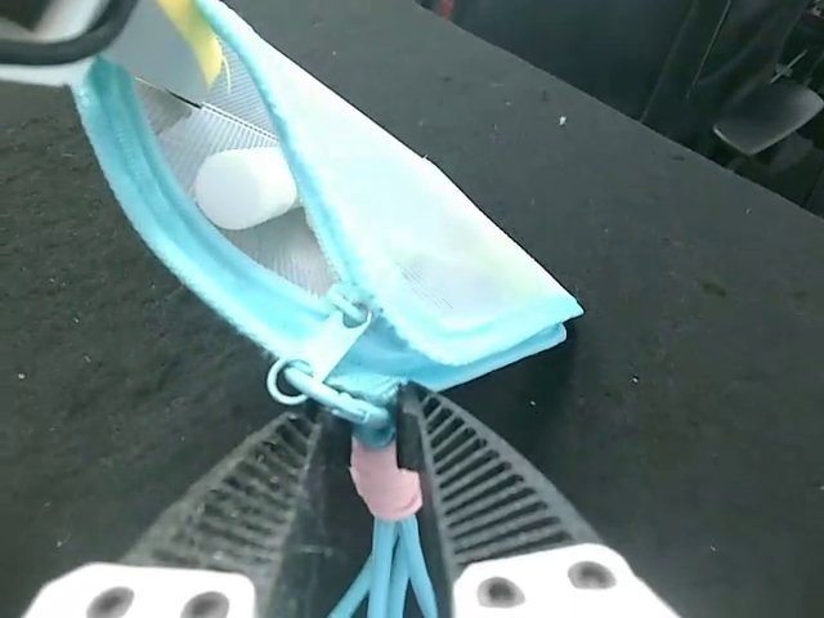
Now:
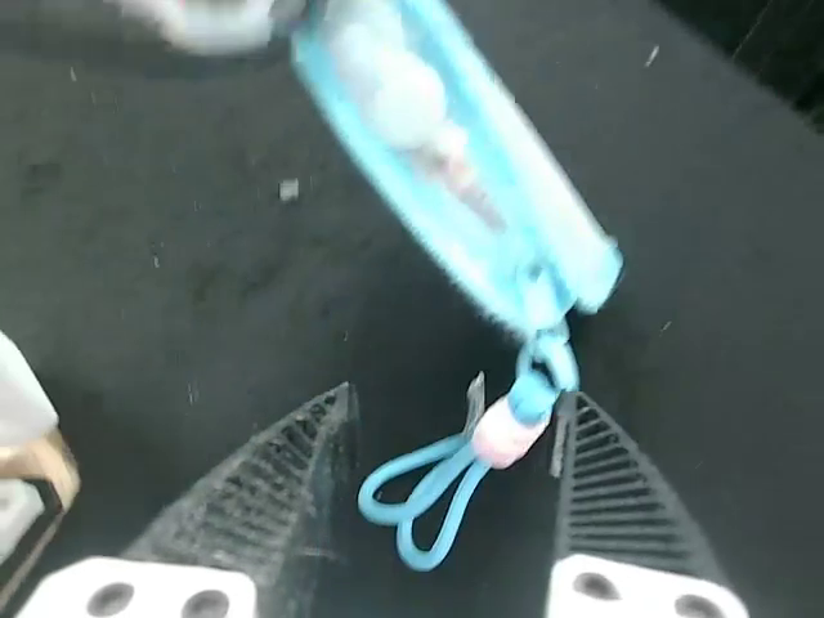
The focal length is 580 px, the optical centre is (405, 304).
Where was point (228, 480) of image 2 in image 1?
on the gripper
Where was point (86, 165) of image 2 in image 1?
out of view
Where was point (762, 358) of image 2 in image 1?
[762, 444]
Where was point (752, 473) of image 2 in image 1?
[783, 582]
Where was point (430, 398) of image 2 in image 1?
hidden
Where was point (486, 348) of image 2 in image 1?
hidden
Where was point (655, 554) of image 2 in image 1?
on the gripper
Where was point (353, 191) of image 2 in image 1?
hidden
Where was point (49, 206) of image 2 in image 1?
out of view
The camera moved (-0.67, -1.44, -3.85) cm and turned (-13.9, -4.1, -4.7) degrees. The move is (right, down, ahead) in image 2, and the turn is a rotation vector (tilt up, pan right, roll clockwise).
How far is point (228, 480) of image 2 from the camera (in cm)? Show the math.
Match in image 1: it moves with the camera, so can't triangulate
Estimated depth ≈ 9.7 cm
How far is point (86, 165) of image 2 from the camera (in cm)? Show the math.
Match in image 1: out of view, so can't triangulate
Estimated depth ≈ 28.9 cm
